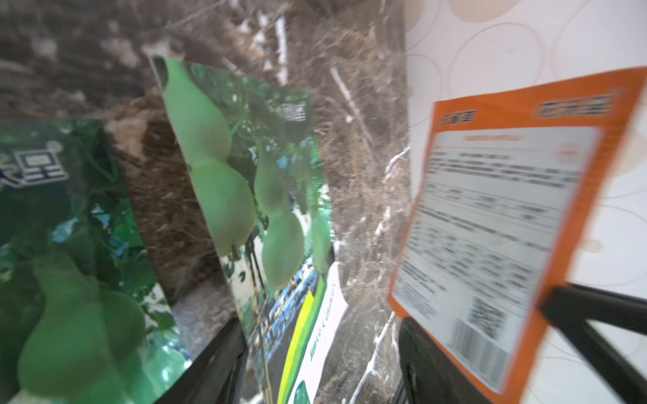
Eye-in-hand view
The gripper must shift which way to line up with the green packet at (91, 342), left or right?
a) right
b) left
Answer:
b
